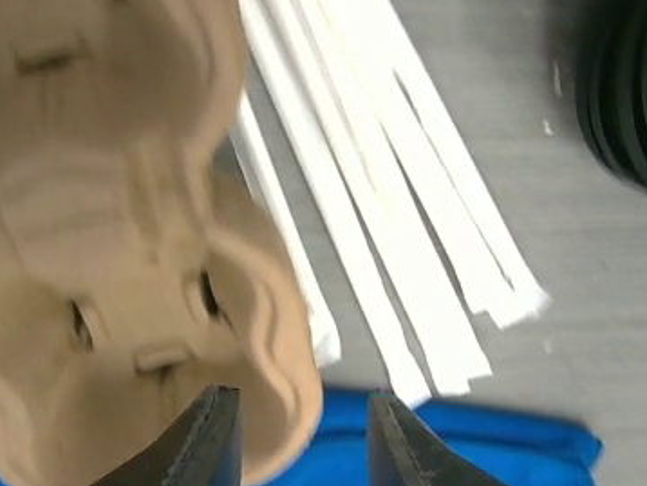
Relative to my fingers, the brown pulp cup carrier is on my left.
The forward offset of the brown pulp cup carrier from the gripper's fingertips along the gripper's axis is 9.3 centimetres.
